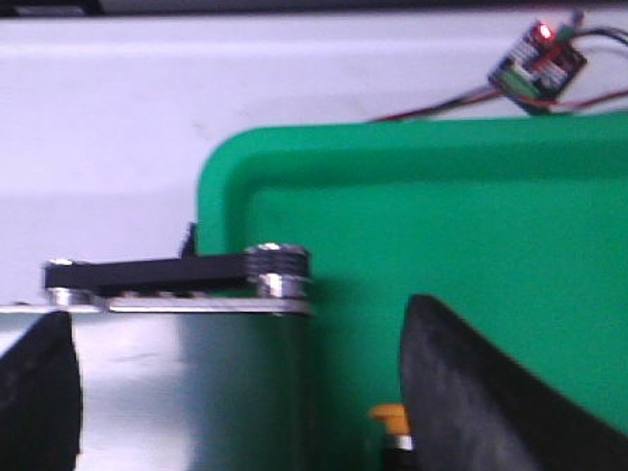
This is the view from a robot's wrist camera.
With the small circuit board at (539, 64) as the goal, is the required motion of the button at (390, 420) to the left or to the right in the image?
Right
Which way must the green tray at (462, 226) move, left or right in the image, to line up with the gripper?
Left
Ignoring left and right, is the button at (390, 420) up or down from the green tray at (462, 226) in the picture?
Down
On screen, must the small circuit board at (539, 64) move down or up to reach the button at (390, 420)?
Down
